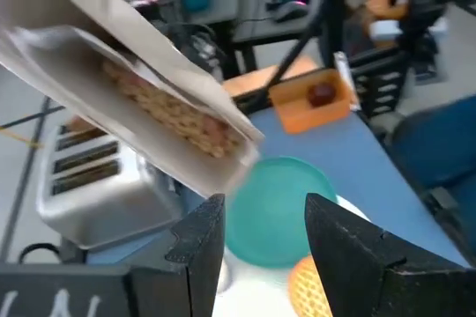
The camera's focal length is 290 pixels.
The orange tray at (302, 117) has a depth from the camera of 72.4 cm.
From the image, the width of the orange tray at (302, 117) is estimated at 19.9 cm.
